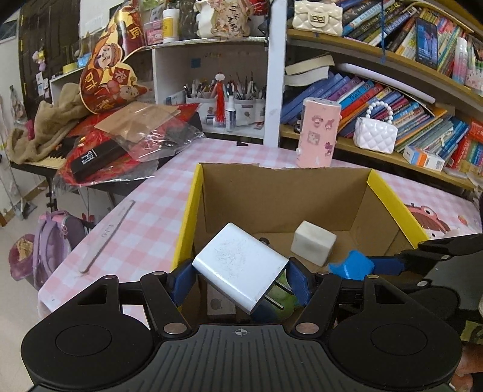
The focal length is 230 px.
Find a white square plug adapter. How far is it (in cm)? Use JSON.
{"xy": [238, 265], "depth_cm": 13.8}
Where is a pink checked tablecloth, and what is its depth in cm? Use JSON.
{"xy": [145, 217], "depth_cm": 37.3}
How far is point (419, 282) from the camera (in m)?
0.108
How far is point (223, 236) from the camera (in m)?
0.152
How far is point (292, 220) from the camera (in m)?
0.335
